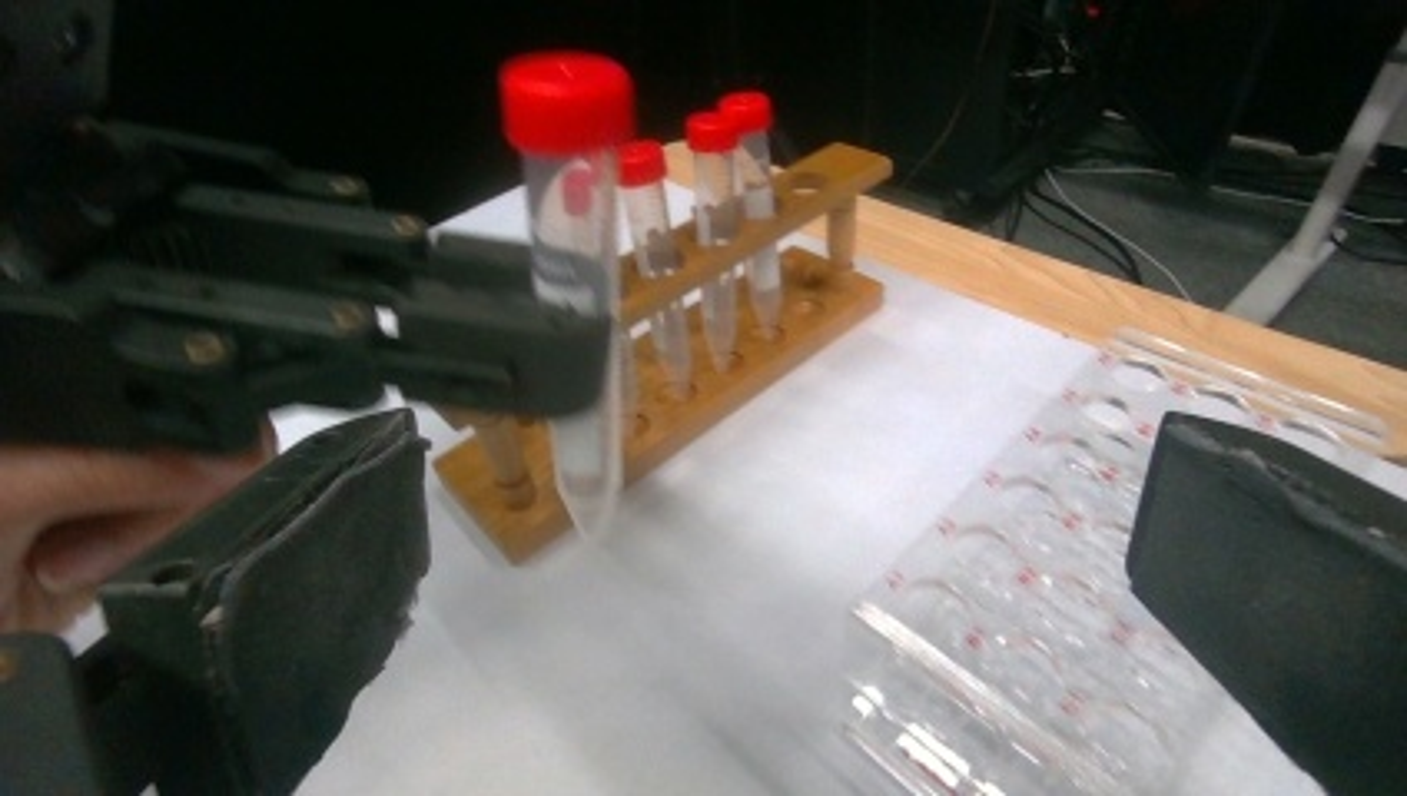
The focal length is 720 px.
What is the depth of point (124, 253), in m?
0.135
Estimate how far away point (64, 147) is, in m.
0.138
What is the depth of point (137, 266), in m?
0.126
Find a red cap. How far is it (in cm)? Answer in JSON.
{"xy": [565, 91], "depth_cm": 11.3}
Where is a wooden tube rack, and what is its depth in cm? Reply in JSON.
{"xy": [509, 502], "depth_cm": 29.3}
